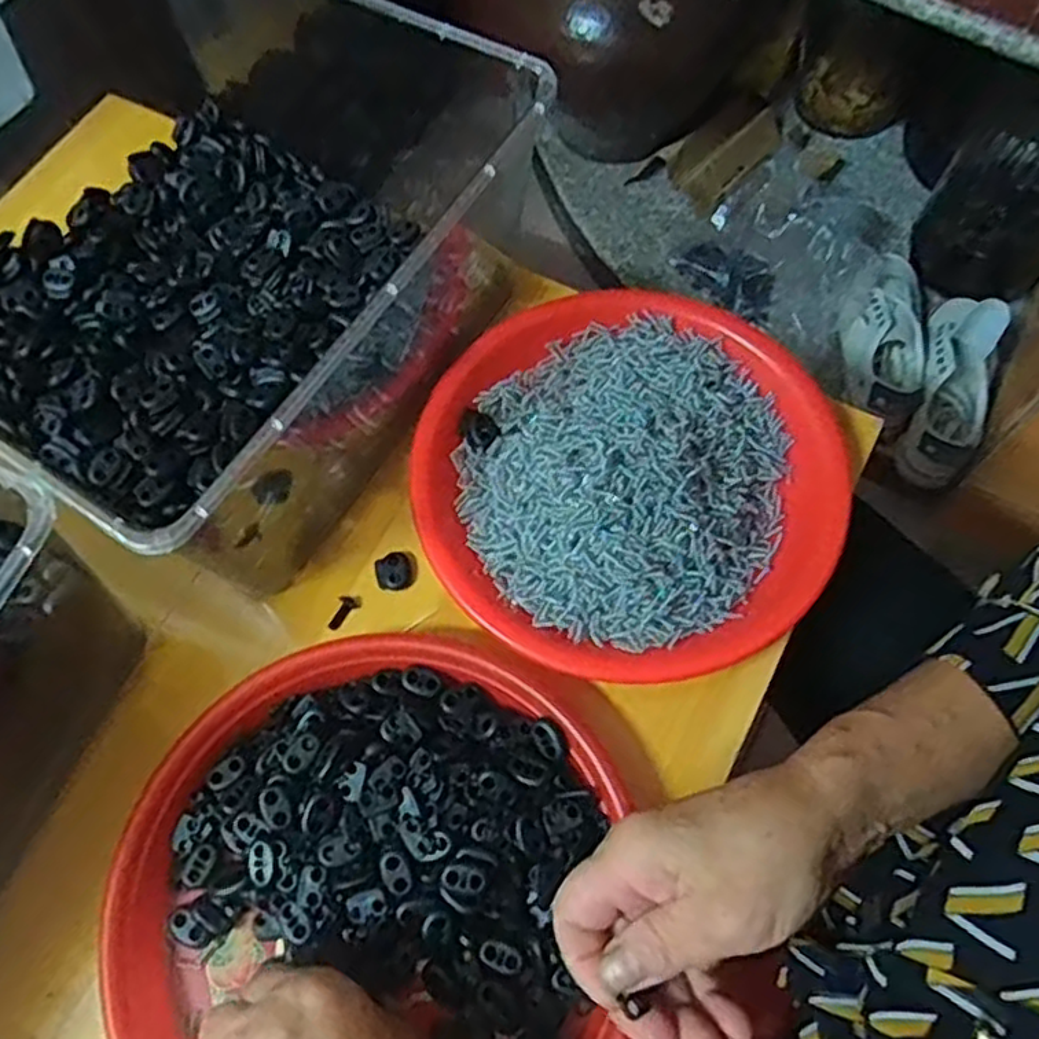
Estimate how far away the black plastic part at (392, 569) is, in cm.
44.8
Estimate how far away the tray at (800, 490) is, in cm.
44.1
